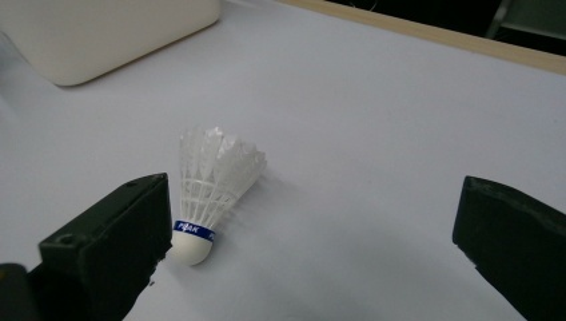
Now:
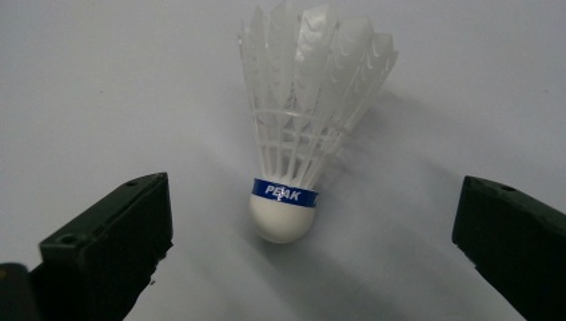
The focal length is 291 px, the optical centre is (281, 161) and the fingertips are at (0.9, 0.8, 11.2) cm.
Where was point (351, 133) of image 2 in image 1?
[240, 199]
